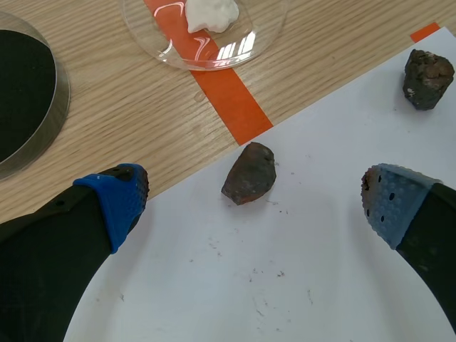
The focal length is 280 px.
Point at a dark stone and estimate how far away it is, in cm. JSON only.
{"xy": [249, 175], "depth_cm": 11.1}
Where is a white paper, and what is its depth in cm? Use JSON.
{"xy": [285, 285], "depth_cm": 12.0}
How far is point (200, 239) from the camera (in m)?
0.124
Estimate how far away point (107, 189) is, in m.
0.087
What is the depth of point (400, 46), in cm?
15.3
